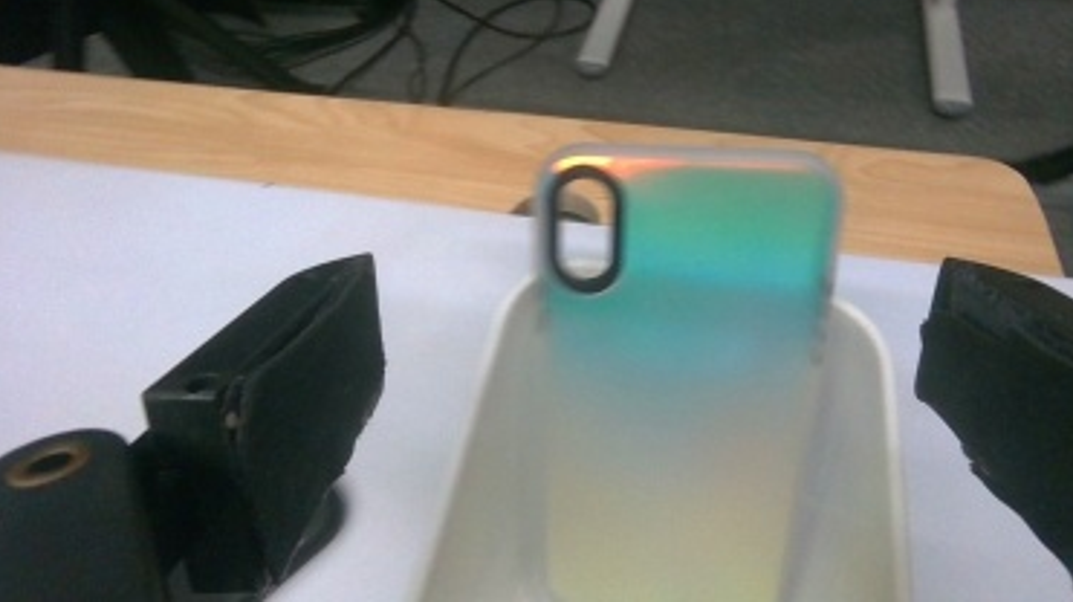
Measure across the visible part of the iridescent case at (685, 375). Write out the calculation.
Physical size ≈ 7.3 cm
Edge pixels: (546, 372), (818, 379)
Size in pixels = √((818 − 546)² + (379 − 372)²) = 272 px
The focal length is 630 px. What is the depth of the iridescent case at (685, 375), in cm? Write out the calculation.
Distance = focal length × physical size / size in pixels = 630 × 7.3 / 272 = 16.9 cm
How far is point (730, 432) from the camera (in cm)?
17.2
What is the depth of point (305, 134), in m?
0.389
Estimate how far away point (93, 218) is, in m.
0.325
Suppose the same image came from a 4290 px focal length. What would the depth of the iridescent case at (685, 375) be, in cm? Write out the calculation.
Distance = focal length × physical size / size in pixels = 4290 × 7.3 / 272 = 115.1 cm
